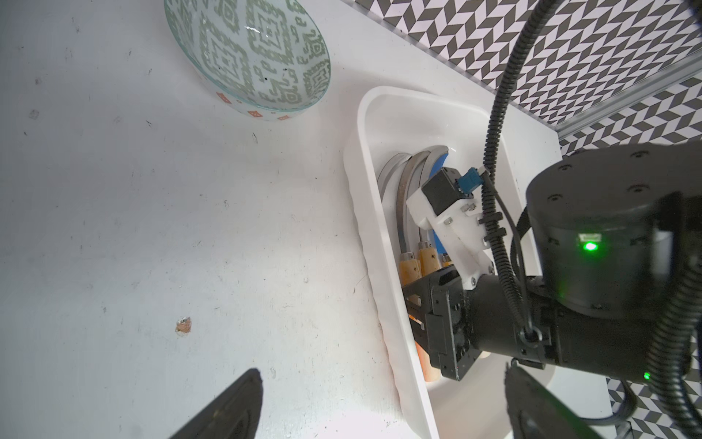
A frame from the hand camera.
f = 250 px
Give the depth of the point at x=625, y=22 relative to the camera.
about 43.6 cm

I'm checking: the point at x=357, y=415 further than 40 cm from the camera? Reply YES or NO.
NO

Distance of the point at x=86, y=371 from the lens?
about 15.7 cm

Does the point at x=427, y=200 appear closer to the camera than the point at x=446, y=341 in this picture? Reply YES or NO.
NO

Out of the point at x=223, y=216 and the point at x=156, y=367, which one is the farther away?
the point at x=223, y=216

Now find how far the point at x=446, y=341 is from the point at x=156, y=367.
about 21.0 cm

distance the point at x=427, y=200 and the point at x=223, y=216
about 17.9 cm

